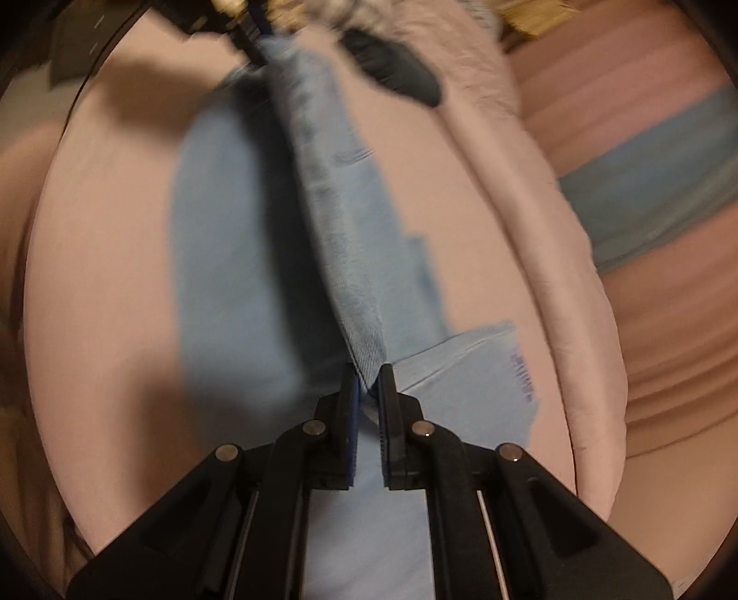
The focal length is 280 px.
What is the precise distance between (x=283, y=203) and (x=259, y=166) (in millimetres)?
43

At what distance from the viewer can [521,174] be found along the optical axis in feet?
2.11

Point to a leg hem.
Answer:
[484, 369]

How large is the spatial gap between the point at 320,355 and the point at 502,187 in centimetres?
50.5

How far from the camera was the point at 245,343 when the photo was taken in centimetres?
15.4

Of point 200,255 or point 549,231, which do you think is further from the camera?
point 549,231

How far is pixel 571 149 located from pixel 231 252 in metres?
1.41

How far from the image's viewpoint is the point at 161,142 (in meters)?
0.17

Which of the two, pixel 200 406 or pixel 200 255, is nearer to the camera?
pixel 200 406

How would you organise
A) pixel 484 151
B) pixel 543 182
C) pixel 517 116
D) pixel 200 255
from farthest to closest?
pixel 517 116 → pixel 543 182 → pixel 484 151 → pixel 200 255

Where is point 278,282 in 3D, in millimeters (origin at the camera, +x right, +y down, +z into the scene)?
(-60, -13, 175)

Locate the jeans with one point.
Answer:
(342, 240)

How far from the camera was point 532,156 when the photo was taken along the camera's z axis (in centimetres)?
87.6

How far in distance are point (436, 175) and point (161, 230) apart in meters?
0.41

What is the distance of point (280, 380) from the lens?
0.506 feet

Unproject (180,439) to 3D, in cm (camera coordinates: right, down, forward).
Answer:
(-11.1, 7.9, 12.3)

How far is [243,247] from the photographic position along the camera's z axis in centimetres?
17.4

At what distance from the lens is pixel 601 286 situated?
820 mm

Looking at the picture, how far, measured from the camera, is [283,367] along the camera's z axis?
158 millimetres
